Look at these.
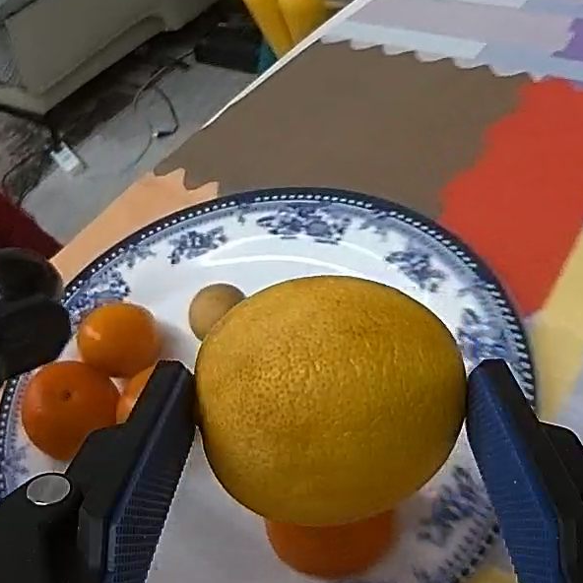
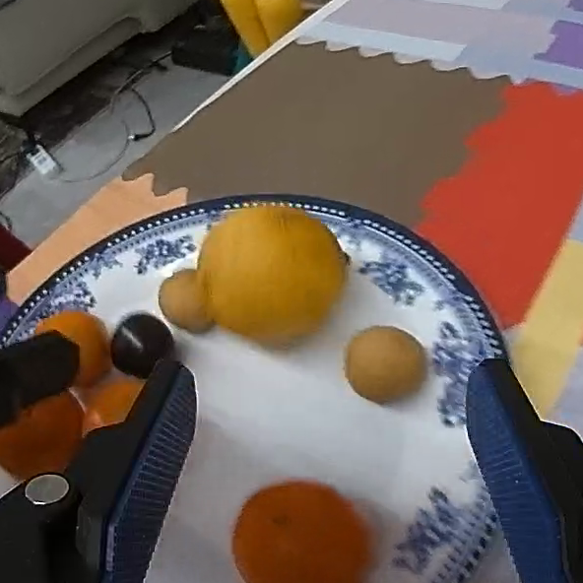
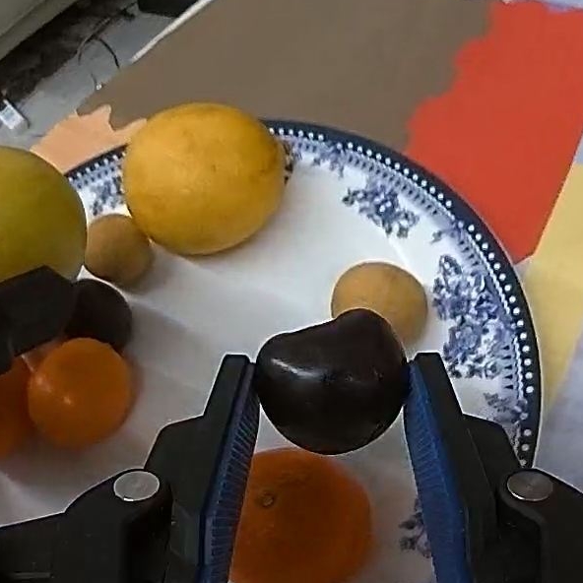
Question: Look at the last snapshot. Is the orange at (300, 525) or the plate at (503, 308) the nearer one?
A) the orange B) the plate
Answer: A

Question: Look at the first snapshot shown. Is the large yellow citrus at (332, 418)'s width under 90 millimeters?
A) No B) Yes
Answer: B

